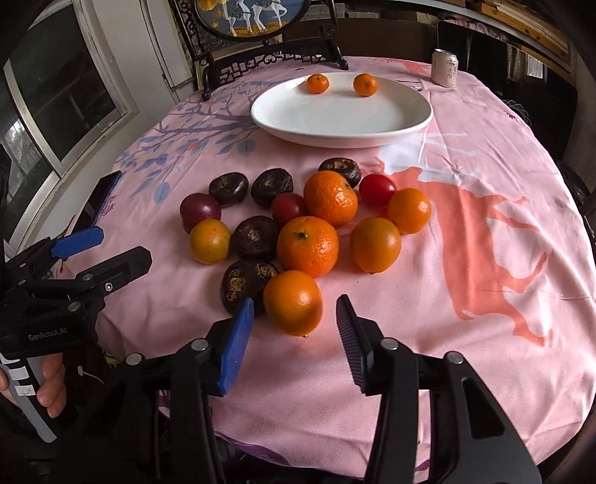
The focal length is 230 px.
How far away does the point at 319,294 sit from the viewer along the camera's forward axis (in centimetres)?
13.5

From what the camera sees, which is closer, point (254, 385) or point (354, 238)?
point (254, 385)

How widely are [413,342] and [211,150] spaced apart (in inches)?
13.11

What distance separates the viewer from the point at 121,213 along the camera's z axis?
0.874 feet

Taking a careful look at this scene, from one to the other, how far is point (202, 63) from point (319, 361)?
0.718m

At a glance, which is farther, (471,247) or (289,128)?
(289,128)

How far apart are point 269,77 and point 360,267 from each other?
0.561 meters

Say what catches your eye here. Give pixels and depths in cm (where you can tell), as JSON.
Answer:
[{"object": "dark wrinkled fruit", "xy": [242, 283], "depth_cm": 15.1}, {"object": "wide white oval plate", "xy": [335, 119], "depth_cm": 28.1}, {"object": "pale drink can", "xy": [444, 69]}]

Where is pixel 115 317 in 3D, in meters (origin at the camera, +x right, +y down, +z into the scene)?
(-0.161, 0.066, 0.150)

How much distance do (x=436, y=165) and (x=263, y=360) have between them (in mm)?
250

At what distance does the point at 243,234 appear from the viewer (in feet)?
0.581

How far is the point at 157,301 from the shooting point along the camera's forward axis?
163 millimetres

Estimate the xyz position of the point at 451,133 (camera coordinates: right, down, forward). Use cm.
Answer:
(21.7, -15.2, 23.7)

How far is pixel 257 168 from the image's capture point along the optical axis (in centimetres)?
25.4

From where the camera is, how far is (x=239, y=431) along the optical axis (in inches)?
3.93

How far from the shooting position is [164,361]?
0.227ft

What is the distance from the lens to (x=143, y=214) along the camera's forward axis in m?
0.251

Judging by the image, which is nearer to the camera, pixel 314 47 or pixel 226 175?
pixel 226 175
